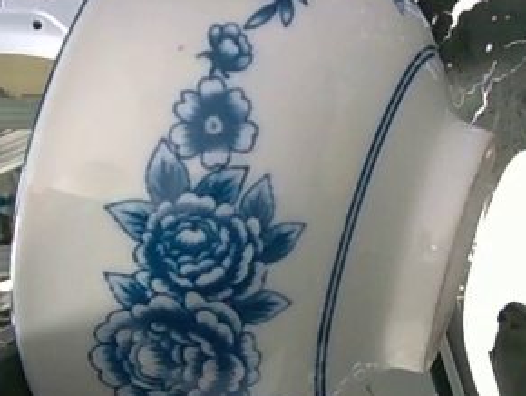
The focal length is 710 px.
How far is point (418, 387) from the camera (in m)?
0.45
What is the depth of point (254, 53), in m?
0.10
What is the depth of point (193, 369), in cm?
10.8
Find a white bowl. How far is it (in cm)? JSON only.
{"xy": [254, 178], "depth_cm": 10.0}
